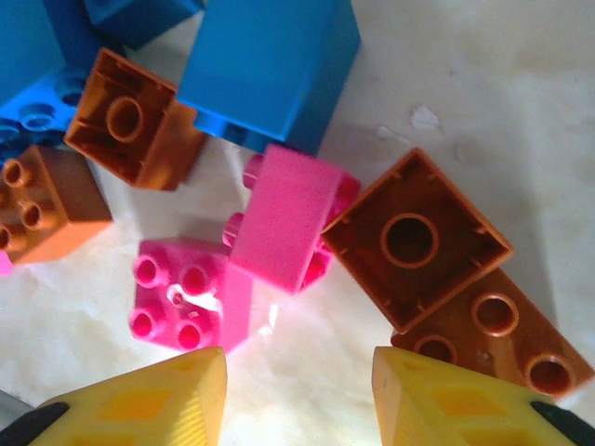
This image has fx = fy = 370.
<question>Which way should I jog the tool to line it up with the orange-brown brick at column 52, row 204, left or right?
(a) right (b) left</question>
<answer>(b)</answer>
<question>what's the side-to-side gap from the fingers to the blue brick at column 50, row 42
(a) left 72mm (b) right 72mm</question>
<answer>(a)</answer>
<question>If the gripper moves 30mm in the direction it points, is it still short of the blue brick at column 50, row 42, or not?
(a) No (b) Yes</question>
<answer>(b)</answer>
<question>Sideways and up-down adjustment to point the claw at the blue lego at column 270, row 65?
(a) left 7mm, down 69mm (b) left 7mm, up 69mm</question>
<answer>(b)</answer>
<question>How far left or right, up or down, and forward or back must the fingertips move to reach the magenta brick at column 300, row 190?
(a) right 0mm, down 43mm, forward 10mm (b) right 0mm, up 43mm, forward 10mm</question>
<answer>(b)</answer>
<question>how far is the orange-brown brick at column 52, row 204 in front of gripper along the direction its pointing
(a) 23mm (b) 6mm (c) 44mm (d) 12mm</question>
<answer>(c)</answer>
